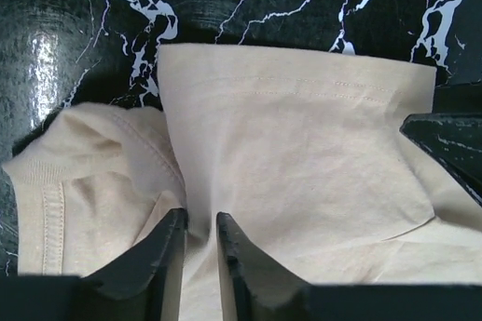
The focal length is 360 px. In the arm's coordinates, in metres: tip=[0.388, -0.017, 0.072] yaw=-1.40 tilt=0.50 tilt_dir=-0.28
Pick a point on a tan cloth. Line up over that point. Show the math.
Tan cloth: at (285, 140)
Spot straight below the gripper: (183, 177)
Error right in the picture ≈ 0.058 m
Error up in the picture ≈ 0.014 m
Picture right, in the arm's axes = (cos(yaw), sin(yaw)) = (cos(-1.40), sin(-1.40)) = (0.170, -0.985)
Picture up, in the arm's axes = (-sin(yaw), cos(yaw)) = (0.985, 0.170)
Move = error right * picture right + error up * picture up = 0.058 * (0.170, -0.985) + 0.014 * (0.985, 0.170) = (0.024, -0.055) m
Target = tip + move = (0.388, -0.017) + (0.024, -0.055) = (0.412, -0.072) m
Length of the move = sqrt(0.024^2 + (-0.055)^2) = 0.060 m
Lined up before moving (within 0.02 m)? 0.060 >= 0.02, so no
